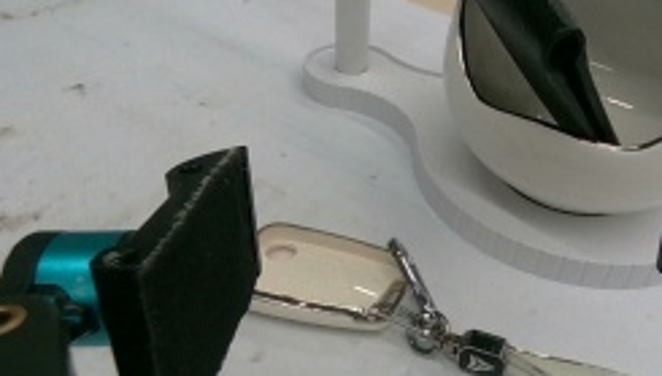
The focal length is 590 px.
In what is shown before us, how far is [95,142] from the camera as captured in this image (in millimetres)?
322

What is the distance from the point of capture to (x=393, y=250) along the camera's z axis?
0.773 feet

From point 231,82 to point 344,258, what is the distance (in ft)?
0.552

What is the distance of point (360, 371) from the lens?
0.209 metres

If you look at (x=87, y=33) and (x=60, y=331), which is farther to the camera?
(x=87, y=33)

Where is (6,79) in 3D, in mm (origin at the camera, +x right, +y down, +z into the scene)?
(-186, -62, 373)

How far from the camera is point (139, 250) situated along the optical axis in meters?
0.079

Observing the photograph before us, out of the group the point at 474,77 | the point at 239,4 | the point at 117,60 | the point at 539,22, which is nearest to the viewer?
the point at 539,22

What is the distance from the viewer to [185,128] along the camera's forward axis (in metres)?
0.332

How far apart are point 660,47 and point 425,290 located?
0.170m

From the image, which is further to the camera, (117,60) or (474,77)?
(117,60)

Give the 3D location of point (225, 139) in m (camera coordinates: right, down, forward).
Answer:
(-0.054, -0.025, 0.324)

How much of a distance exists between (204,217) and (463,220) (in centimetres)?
18.9

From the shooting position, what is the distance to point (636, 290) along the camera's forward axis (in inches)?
9.33

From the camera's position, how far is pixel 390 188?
11.42 inches

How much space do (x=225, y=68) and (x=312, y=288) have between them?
0.197 metres

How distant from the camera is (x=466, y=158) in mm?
291

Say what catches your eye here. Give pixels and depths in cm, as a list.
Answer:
- fob (325,274): 23.9 cm
